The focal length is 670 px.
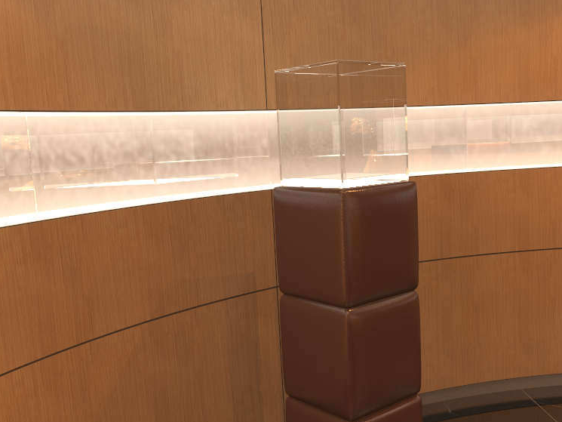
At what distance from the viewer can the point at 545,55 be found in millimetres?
4019

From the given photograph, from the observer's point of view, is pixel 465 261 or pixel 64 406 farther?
pixel 465 261

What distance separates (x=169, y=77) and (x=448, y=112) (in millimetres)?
1743

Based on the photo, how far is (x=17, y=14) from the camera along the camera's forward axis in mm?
2460

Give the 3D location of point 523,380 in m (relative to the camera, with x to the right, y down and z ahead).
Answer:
(1.60, 1.11, 4.29)

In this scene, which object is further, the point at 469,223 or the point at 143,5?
the point at 469,223

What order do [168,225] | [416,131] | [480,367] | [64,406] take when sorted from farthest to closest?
[480,367], [416,131], [168,225], [64,406]

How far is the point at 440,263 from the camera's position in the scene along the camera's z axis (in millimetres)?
4025

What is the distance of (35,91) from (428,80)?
2.25 meters

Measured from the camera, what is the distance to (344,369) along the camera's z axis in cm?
272

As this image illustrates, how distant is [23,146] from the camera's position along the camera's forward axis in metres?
2.48

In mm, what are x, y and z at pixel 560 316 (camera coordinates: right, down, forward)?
(1799, 678, 4202)

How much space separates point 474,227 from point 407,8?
135cm

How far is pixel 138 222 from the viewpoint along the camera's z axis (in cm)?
294

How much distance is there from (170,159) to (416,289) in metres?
1.76

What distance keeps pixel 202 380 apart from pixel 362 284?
103 centimetres

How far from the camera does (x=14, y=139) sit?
2.45 metres

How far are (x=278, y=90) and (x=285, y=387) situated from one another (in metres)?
1.35

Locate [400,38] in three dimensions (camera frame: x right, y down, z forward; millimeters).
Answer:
(679, -976, 3802)

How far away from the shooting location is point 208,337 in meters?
3.26

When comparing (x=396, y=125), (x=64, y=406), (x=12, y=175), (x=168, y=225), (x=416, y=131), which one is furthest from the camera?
(x=416, y=131)

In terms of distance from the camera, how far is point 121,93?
2.86 m

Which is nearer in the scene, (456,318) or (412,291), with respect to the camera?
(412,291)
